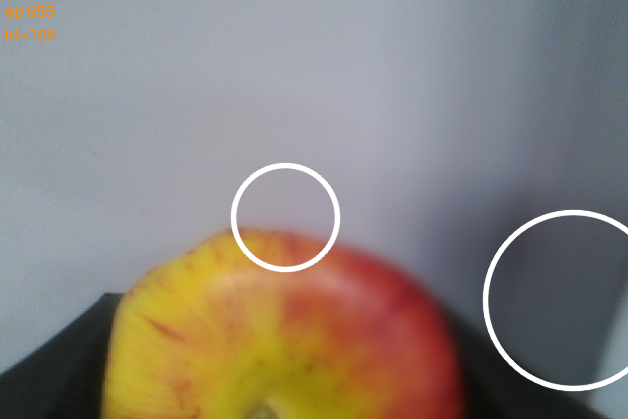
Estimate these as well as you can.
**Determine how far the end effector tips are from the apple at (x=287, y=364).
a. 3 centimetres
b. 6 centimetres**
a.

